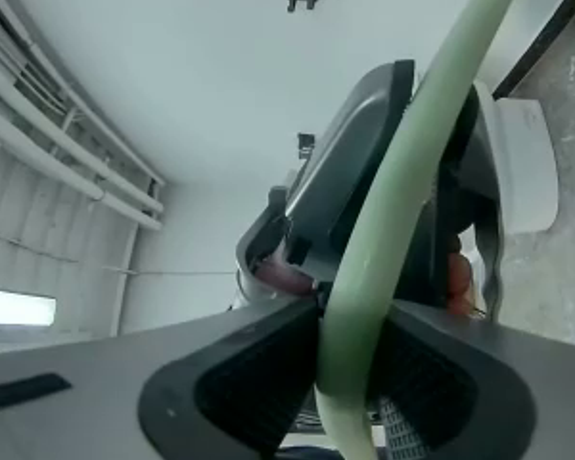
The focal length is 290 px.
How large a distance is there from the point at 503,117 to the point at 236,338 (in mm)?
1393

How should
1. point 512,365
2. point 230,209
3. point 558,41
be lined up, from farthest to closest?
1. point 230,209
2. point 558,41
3. point 512,365

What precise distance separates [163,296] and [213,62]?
2833 mm

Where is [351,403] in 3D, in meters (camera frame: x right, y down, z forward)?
(0.022, 0.068, 0.108)

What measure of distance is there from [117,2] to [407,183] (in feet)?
5.219

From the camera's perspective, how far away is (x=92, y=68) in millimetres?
1506

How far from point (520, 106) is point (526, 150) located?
21.1 cm

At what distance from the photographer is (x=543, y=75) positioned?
810mm

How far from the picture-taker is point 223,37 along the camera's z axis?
1.120 metres

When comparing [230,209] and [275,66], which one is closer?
[275,66]

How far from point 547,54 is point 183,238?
3.497 meters

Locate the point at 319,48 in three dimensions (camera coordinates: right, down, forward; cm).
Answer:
(11.4, -76.8, 107.8)

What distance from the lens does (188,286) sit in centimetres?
333.5

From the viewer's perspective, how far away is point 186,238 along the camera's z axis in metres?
3.305

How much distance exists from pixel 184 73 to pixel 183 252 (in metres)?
2.267

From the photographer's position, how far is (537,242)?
0.956 meters

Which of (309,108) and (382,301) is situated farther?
(309,108)

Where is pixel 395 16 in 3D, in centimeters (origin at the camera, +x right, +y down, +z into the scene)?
(38.5, -79.2, 83.9)

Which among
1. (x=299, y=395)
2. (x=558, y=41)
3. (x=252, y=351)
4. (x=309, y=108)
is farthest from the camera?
(x=309, y=108)

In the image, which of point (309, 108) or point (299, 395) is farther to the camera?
point (309, 108)

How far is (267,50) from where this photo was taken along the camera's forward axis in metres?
1.150

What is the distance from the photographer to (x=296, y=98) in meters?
1.434

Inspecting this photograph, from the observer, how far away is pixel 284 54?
3.794 ft
